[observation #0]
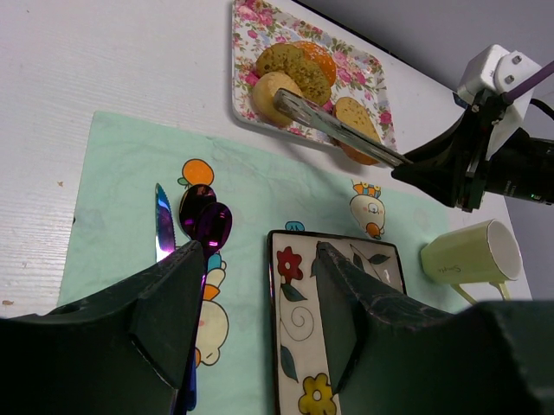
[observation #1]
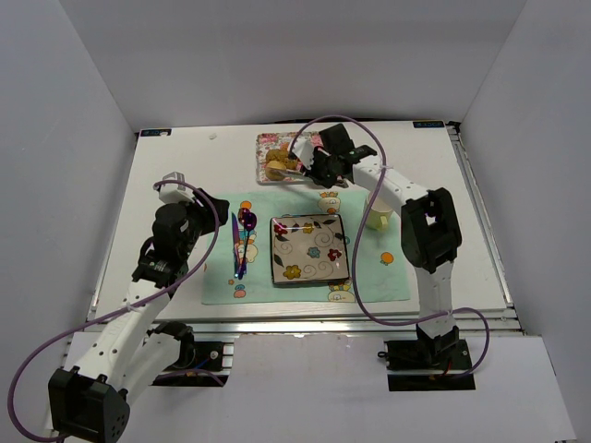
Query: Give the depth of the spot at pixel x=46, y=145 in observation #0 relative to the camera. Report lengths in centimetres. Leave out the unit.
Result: 30.1
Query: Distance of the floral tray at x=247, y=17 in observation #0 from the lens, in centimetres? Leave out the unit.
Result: 48.1
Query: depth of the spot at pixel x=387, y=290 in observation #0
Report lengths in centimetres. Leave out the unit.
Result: 9.0
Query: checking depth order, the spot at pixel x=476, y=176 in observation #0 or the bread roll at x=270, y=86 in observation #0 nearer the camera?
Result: spot at pixel x=476, y=176 in observation #0
